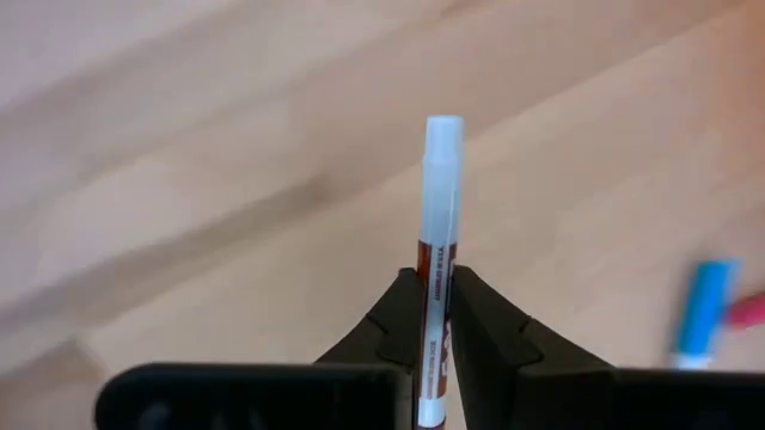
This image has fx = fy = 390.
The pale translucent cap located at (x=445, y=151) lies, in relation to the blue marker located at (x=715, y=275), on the left side of it in the image.
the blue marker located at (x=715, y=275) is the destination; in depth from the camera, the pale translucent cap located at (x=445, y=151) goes farther
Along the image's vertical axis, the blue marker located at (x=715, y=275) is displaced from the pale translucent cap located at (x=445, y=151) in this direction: down.
